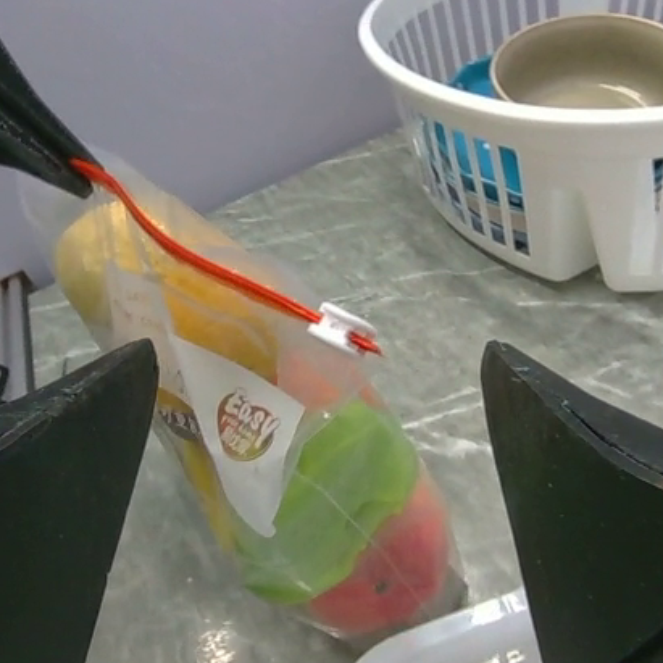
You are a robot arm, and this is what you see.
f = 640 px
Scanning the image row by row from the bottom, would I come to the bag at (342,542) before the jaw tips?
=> yes
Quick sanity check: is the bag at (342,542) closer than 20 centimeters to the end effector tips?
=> yes
